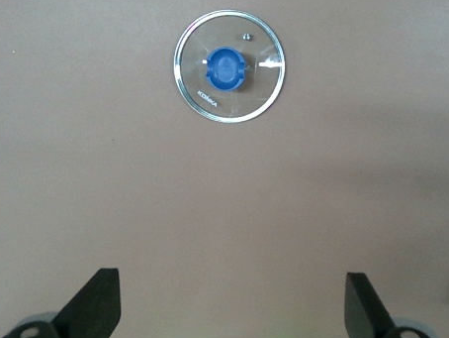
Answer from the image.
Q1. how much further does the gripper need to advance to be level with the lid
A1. 39.0 cm.

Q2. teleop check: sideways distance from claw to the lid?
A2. Left 2.9 cm.

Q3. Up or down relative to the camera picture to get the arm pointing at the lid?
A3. Up.

